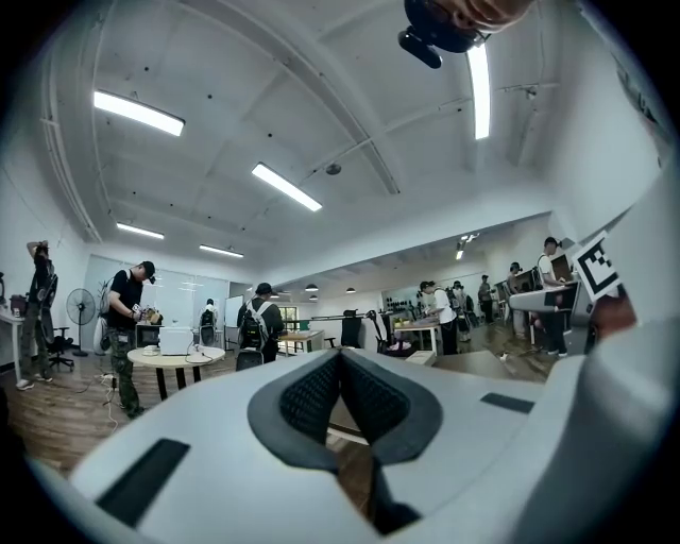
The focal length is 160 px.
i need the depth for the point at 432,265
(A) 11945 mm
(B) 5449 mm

(B) 5449 mm

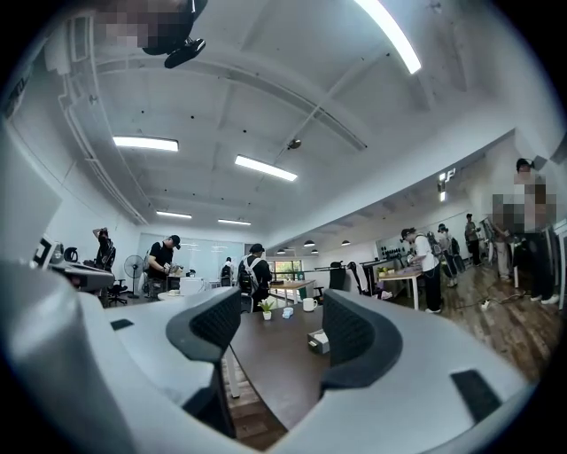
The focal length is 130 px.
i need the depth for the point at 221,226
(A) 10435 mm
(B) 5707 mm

(B) 5707 mm

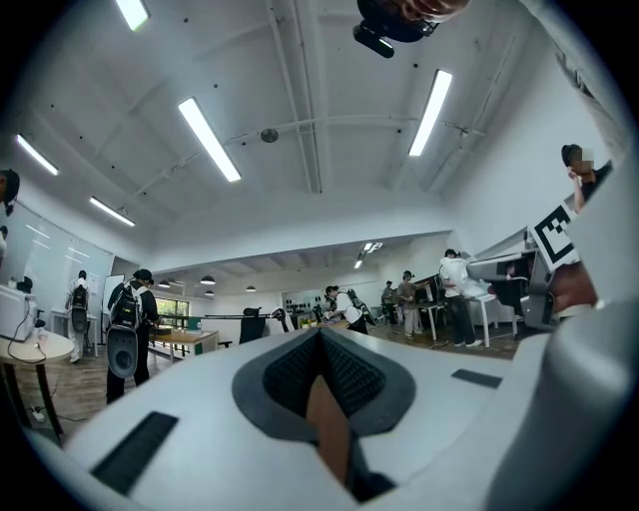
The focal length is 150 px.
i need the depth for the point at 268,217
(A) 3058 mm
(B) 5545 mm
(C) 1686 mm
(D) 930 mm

(A) 3058 mm

